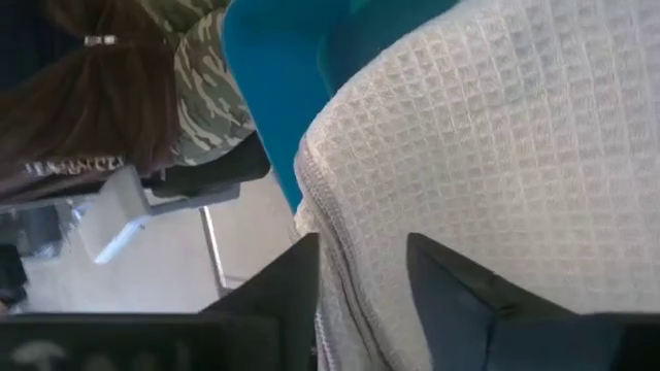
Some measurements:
**Question:** Is the spot at (132, 82) out past 89 centimetres from the camera? Return a boolean.
**Answer:** false

**Question:** Camera-to-spot at (46, 93) range? A rough figure will do.
**Answer:** approx. 42 centimetres

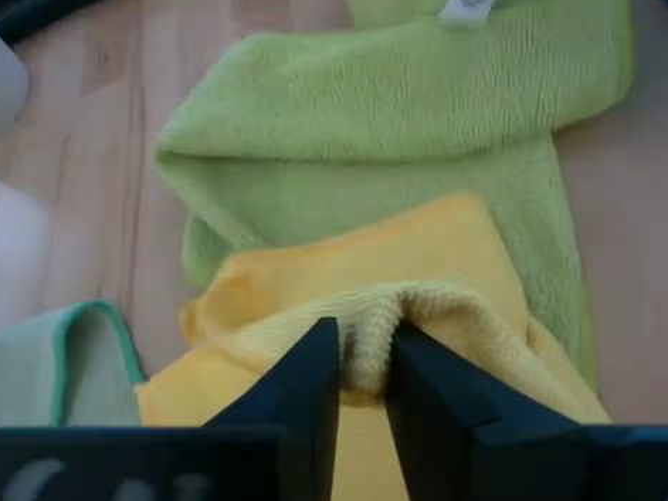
**Question:** Is the lime green towel at (394, 124) out past 12 centimetres from the camera? Return a boolean.
**Answer:** true

**Question:** Camera-to-yellow towel at (373, 329) range? A rough figure will do.
**Answer:** approx. 9 centimetres

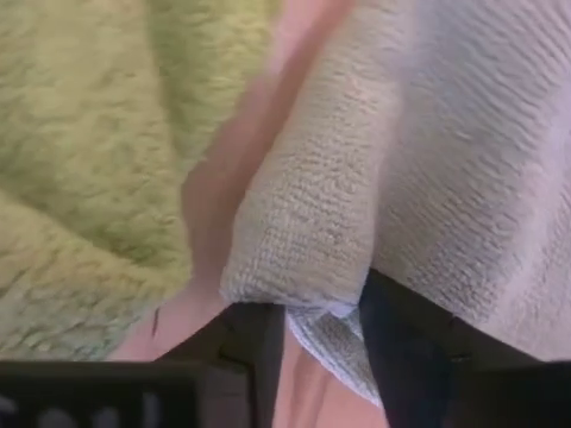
**Question:** Is the lime towel at (33, 155) out past 20 centimetres from the camera? Return a boolean.
**Answer:** false

**Question:** Camera-to-spot at (359, 381) range? A rough figure will do.
**Answer:** approx. 10 centimetres

